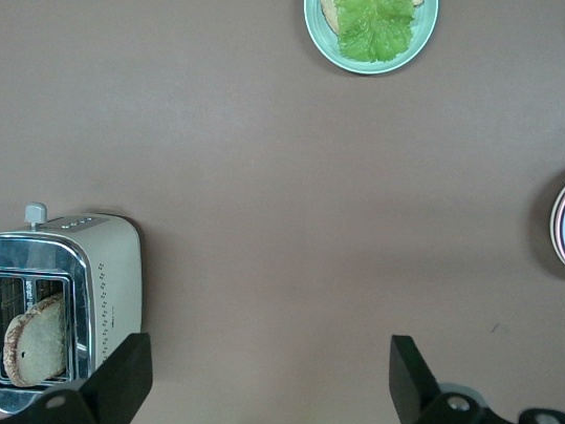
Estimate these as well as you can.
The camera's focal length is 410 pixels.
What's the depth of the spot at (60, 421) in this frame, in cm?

9.9 cm

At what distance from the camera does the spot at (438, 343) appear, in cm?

68.4 cm

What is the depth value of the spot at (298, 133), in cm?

64.6 cm

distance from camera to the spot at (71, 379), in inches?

21.5 in

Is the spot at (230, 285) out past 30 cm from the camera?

yes

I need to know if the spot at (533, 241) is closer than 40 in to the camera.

yes

